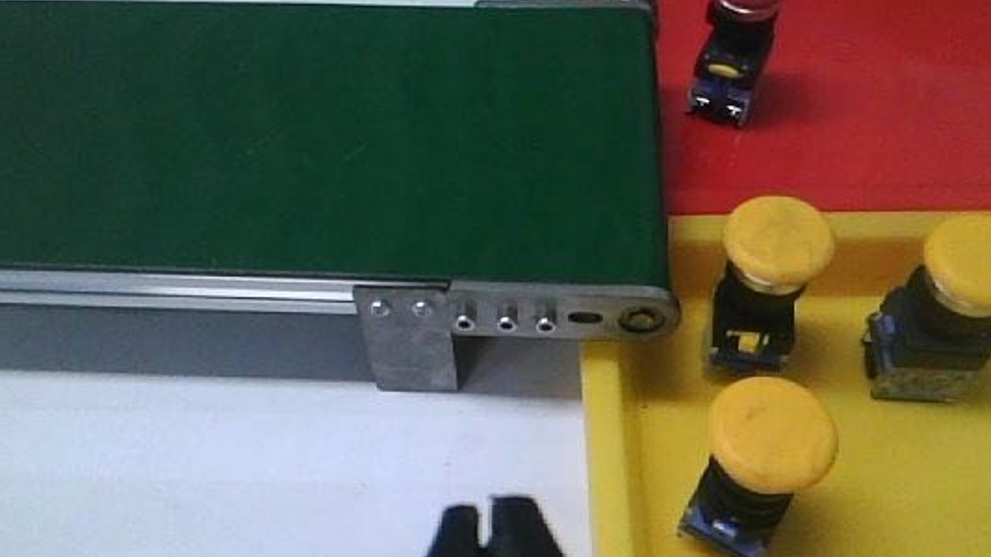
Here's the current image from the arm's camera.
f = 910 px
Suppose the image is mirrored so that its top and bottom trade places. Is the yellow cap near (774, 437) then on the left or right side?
right
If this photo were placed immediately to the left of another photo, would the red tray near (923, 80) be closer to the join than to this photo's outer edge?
yes
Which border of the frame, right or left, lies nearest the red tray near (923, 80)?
right
